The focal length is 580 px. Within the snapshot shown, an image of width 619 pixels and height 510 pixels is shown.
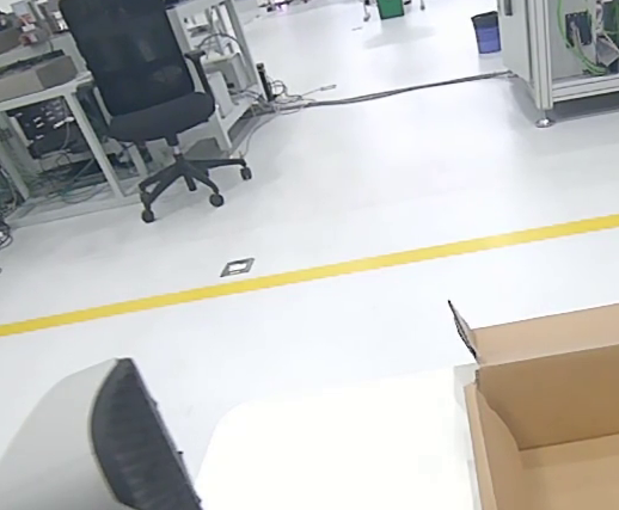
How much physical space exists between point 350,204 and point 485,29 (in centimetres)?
243.0

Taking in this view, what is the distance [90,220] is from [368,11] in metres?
4.073

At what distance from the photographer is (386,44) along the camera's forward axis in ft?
17.020

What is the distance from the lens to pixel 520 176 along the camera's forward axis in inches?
97.60

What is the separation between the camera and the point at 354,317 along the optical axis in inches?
74.76

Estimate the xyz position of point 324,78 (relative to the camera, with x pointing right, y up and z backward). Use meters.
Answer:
(0.135, 1.328, -4.808)

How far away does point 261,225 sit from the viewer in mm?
2786

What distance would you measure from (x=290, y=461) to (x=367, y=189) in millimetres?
2436

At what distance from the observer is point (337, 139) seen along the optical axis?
11.664 feet

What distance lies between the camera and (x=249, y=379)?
1.783 meters

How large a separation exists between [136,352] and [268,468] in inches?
70.07

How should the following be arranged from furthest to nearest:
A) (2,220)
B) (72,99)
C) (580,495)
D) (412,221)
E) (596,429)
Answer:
(2,220)
(72,99)
(412,221)
(596,429)
(580,495)

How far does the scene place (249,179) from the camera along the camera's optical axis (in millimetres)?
3360

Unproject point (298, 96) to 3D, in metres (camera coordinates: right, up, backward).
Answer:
(-0.060, 1.133, -4.597)

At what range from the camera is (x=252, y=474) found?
43.4 centimetres

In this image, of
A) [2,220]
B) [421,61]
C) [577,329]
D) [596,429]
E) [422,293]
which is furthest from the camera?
[421,61]

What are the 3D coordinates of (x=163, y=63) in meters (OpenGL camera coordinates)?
(-0.707, 0.930, -3.311)

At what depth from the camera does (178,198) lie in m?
3.405

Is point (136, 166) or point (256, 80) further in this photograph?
point (256, 80)

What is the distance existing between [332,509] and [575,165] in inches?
94.75

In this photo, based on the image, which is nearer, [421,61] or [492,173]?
[492,173]

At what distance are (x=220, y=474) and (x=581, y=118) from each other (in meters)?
2.939

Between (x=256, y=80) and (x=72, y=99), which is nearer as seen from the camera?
(x=72, y=99)
